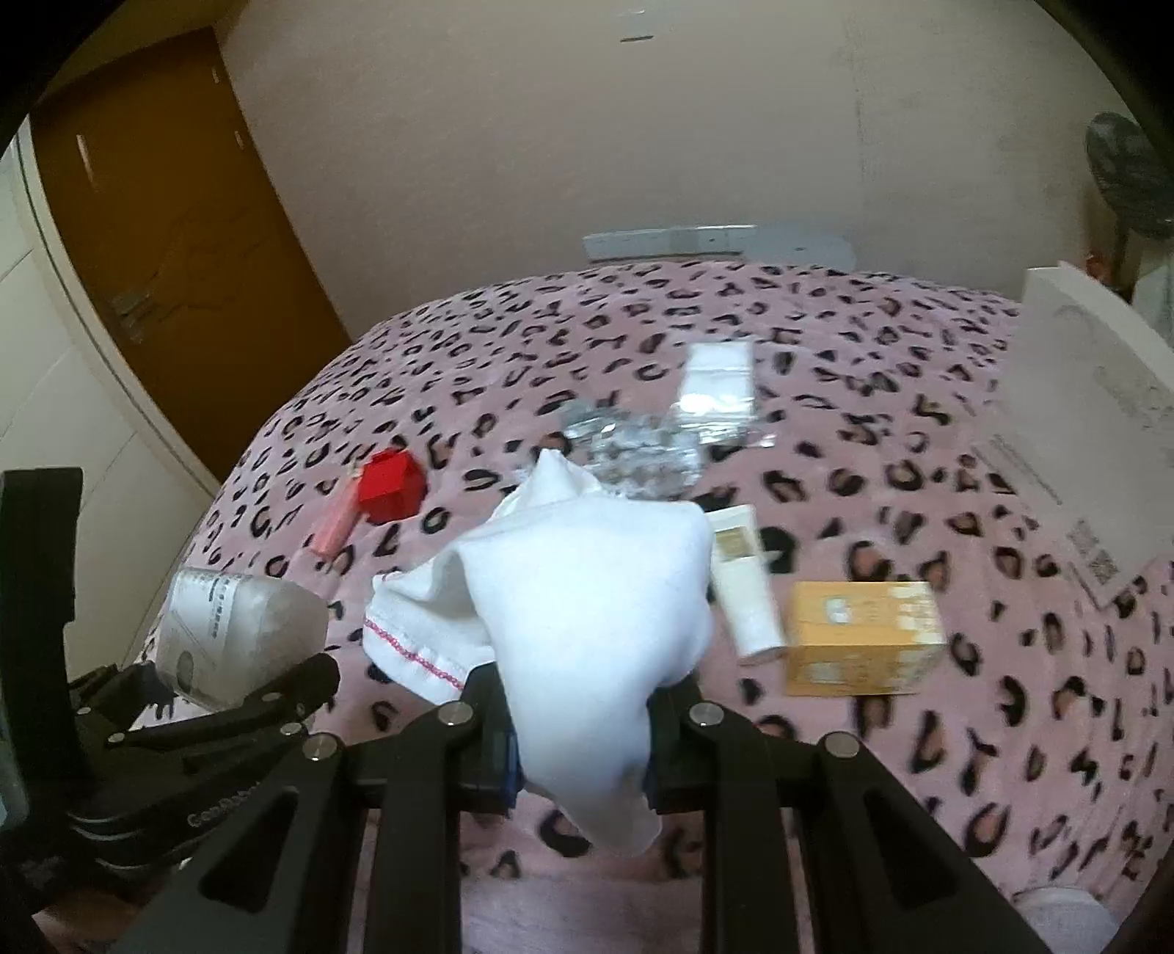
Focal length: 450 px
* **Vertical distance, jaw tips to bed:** 12.8 centimeters
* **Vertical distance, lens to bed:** 24.7 centimeters
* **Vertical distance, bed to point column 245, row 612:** 15.3 centimeters
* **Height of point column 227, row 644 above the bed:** 15.1 centimeters
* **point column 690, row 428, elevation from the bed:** 1.8 centimeters
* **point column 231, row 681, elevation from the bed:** 14.7 centimeters
